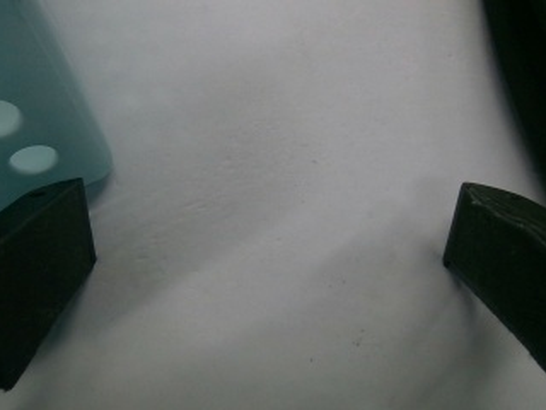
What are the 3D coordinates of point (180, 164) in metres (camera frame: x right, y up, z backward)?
(-0.027, 0.012, -0.105)

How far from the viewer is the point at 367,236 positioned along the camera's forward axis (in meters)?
0.101

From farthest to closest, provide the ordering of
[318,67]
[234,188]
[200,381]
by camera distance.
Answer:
[318,67]
[234,188]
[200,381]

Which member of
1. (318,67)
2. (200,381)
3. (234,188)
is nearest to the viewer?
(200,381)

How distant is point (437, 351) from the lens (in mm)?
91

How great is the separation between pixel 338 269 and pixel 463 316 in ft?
0.106

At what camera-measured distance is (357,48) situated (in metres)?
0.129

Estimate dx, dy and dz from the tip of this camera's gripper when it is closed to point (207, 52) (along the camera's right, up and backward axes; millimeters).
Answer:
(-24, 53, -11)

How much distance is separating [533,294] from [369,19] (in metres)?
0.107

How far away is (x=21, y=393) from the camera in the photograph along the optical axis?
0.256 feet

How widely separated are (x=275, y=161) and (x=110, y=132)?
50 mm

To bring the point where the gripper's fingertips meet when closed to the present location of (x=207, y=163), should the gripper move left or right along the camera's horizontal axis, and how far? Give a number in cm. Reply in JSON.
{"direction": "left", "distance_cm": 2.1}

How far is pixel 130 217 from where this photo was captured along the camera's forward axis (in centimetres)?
9.7

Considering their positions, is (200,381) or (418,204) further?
(418,204)

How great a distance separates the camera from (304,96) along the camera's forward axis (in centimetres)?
11.9

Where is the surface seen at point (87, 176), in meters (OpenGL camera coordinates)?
(-0.049, 0.007, -0.094)

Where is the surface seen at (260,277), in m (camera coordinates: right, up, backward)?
(-0.003, -0.018, -0.094)

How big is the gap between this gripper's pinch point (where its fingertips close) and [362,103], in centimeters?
4.4

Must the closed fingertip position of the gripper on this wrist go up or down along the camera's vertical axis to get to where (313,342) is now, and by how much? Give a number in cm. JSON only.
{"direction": "down", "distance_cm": 3.1}

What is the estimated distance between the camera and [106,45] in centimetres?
12.0

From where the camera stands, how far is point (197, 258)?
94 mm

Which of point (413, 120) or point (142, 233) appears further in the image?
point (413, 120)

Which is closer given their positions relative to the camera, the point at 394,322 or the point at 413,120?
the point at 394,322

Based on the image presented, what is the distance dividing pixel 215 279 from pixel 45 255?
0.130 ft

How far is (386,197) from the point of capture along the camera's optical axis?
0.107 meters

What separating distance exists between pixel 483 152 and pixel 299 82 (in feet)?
0.197

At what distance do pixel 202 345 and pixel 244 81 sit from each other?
0.081 meters
